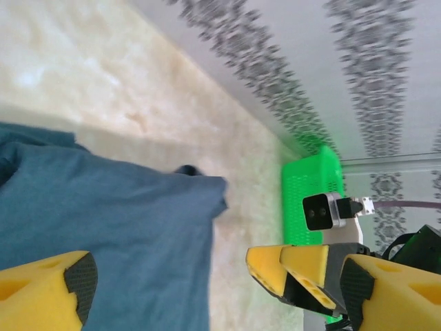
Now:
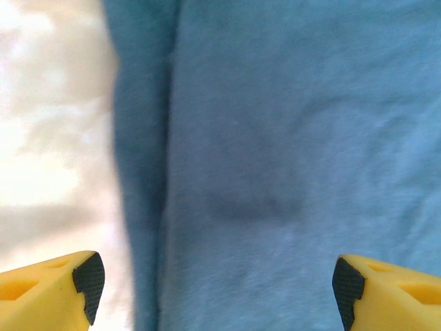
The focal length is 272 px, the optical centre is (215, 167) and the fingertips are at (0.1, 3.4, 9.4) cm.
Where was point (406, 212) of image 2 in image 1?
[148, 307]
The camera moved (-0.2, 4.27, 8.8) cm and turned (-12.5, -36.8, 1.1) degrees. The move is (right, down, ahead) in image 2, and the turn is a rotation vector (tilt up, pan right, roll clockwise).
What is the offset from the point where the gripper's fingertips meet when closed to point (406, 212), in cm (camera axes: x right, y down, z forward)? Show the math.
Match in image 1: (148, 307)
Lens distortion: small
Without the rotation = (148, 307) rotated by (12.5, 36.8, -1.1) degrees = (331, 242)
Disparity in x = 331 - 406 = -75 px
Pixels from centre = 331 - 215 = 116 px
Depth = (focal length × move right - pixels from centre × move ahead) / disparity = (272 × (-0.2) - 116 × 8.8) / (-75) = (-54.4 - 1020.8) / (-75) = -1075.2 / (-75) = 14.3 cm
Right of the camera ≈ 10.2 cm
Down from the camera ≈ 2.4 cm
Offset = (right, down, depth) - fingertips = (10.2, 2.4, 14.3) - (0.1, 3.4, 9.4) = (10.1, -1.0, 4.9) cm
If I closed now, would that point be between the fingertips? no
